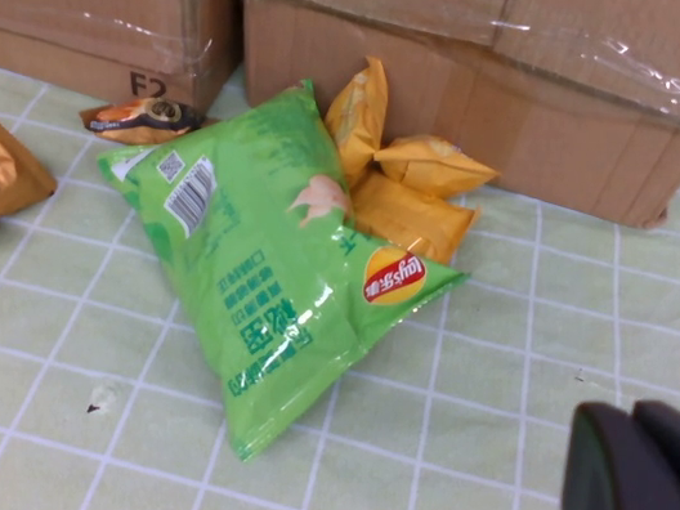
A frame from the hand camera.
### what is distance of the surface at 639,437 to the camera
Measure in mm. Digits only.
104

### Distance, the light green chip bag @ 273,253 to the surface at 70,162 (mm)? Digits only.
180

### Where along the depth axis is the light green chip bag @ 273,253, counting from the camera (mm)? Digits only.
374

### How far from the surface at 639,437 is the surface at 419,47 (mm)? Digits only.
370

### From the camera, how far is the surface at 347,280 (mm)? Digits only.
364

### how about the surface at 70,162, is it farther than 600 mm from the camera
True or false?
False.

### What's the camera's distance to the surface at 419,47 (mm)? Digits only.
445

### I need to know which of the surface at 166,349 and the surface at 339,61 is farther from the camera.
surface at 339,61

